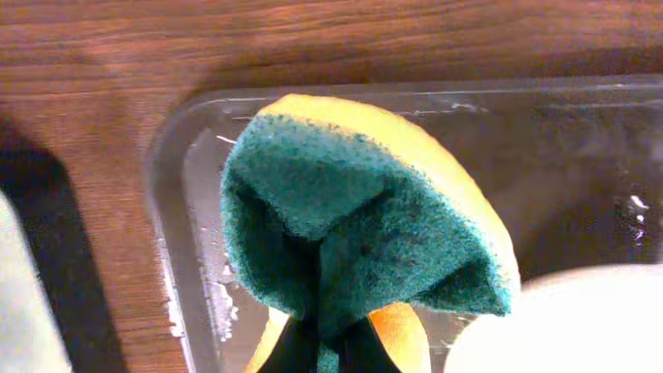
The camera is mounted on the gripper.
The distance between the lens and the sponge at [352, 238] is 0.075 m.
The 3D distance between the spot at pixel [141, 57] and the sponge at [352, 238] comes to 0.151 m.
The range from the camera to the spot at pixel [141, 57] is 0.163 m.
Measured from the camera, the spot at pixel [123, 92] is 0.168 m away.
